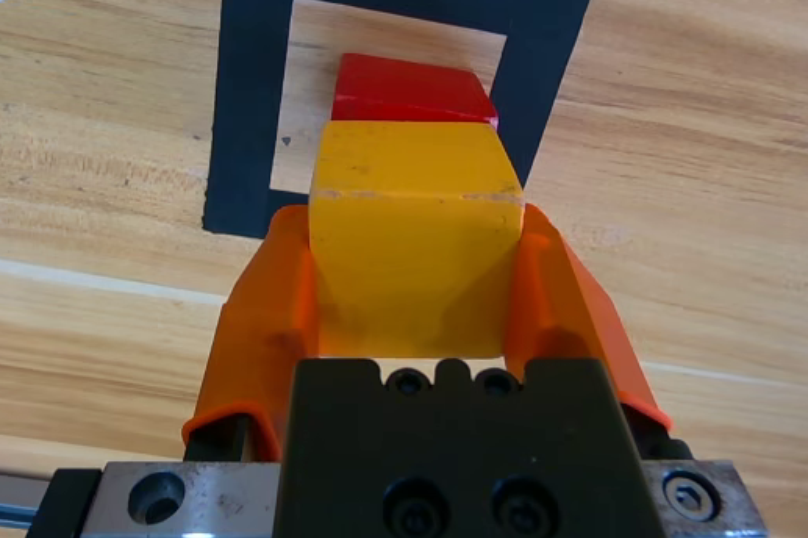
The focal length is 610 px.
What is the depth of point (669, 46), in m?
0.179
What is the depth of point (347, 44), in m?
0.179
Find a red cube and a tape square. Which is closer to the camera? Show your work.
Red cube: at (411, 93), depth ≈ 15.4 cm
Tape square: at (247, 86), depth ≈ 18.5 cm
Depths: 15.4 < 18.5
Closer to the camera: red cube
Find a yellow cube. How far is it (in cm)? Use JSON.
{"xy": [414, 235], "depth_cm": 12.2}
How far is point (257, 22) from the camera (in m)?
0.176
